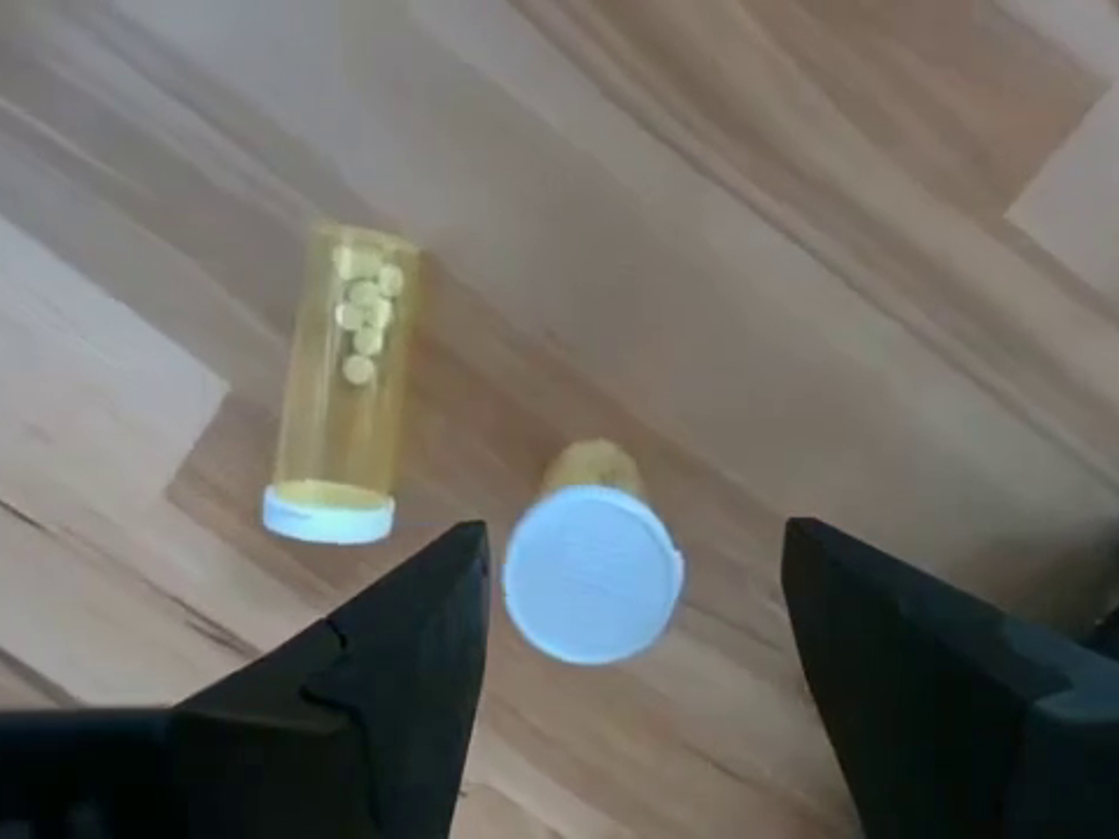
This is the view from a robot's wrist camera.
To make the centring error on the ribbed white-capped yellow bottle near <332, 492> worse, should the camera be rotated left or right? right
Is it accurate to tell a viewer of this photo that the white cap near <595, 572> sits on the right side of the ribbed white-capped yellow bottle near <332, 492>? yes
